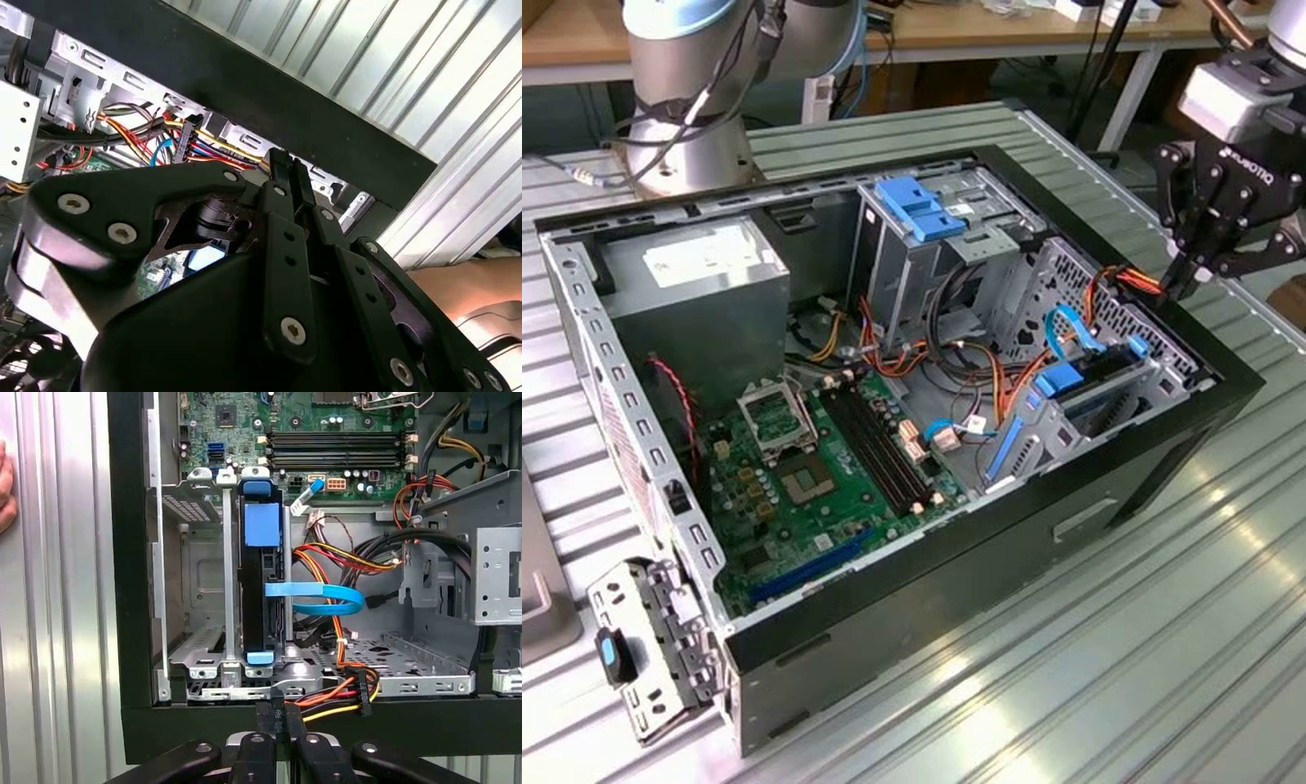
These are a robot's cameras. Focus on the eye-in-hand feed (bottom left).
Seen from the camera, the disk @ 262,580 lies at a depth of 20.5cm.
From the viewpoint of this photo, the spot at 365,571 is 29.1cm away.
The spot at 393,524 appears at a camera distance of 35.0cm.
The distance from the camera to the spot at 220,682 is 20.5cm.
